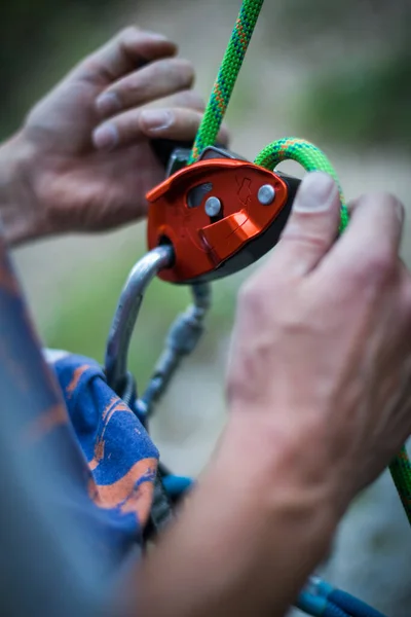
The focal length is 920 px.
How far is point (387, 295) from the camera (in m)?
0.403
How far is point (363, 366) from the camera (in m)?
0.395
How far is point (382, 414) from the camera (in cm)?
40.9
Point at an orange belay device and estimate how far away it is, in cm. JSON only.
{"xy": [218, 215], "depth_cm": 50.4}
